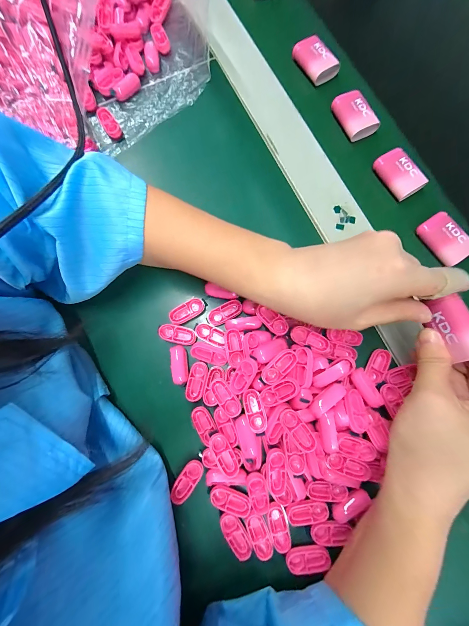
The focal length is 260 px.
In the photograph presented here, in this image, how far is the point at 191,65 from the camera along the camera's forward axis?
0.925 ft

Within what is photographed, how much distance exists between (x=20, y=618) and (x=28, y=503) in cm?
5.1

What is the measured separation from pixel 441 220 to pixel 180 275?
268 millimetres

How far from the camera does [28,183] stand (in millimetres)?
158

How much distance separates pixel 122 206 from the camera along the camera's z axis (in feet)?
0.61

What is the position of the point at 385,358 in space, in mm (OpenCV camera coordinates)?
(136, 41, 231)

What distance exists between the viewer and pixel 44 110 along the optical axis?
0.858ft

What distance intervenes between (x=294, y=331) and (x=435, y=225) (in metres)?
0.18

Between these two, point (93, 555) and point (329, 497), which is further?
point (329, 497)

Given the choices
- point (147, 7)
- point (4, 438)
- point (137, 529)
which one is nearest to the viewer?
point (4, 438)

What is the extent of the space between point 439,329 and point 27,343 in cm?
29.0

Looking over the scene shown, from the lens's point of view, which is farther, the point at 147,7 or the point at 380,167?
the point at 147,7

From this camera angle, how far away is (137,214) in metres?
0.19

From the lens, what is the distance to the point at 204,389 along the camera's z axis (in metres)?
0.23

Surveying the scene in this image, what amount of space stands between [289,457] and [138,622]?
12.6 centimetres

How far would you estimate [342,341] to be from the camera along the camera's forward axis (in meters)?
0.23

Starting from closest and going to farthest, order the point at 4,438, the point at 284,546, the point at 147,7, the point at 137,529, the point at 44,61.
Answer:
the point at 4,438 → the point at 137,529 → the point at 284,546 → the point at 44,61 → the point at 147,7

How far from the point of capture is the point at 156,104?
0.936ft

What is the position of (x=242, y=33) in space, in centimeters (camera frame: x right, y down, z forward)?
(0.9, -31.8, 29.2)

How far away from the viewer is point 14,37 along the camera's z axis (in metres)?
0.26

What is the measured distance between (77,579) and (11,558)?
3.8 cm

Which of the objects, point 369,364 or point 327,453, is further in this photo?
point 369,364

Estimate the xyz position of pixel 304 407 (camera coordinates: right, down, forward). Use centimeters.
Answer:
(5.9, 7.9, 21.4)
